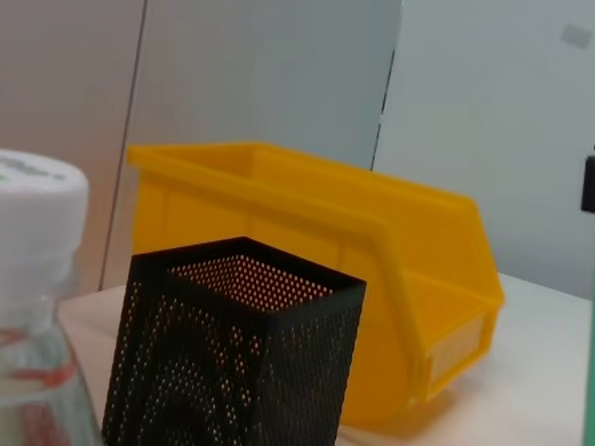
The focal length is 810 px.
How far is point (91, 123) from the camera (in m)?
0.559
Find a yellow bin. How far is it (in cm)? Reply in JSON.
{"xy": [244, 186], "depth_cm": 47.3}
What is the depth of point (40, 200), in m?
0.128
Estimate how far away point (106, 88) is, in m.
0.563
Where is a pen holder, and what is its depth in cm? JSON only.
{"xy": [236, 342], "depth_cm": 29.9}
